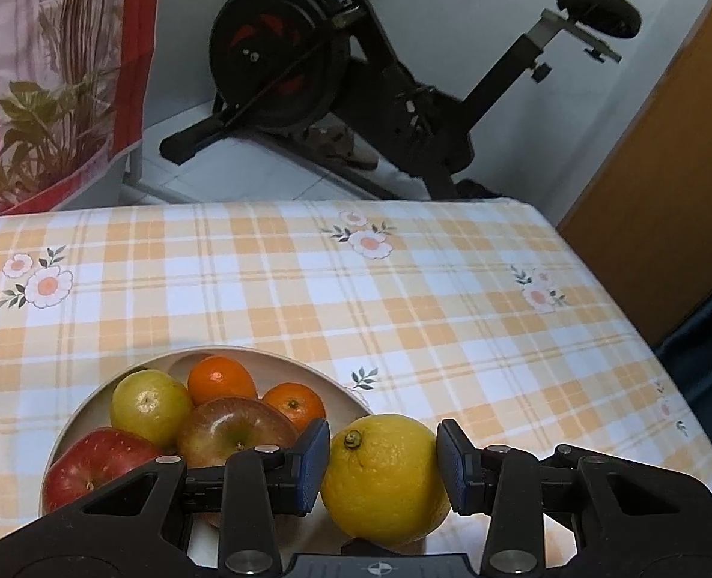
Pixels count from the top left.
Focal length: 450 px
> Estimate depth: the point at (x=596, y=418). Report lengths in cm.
about 33.0 centimeters
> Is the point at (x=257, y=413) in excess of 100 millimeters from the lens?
yes
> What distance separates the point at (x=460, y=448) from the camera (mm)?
about 120 millimeters
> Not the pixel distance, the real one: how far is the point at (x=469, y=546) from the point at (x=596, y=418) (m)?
about 0.174 meters
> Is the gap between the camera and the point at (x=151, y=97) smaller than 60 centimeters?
no
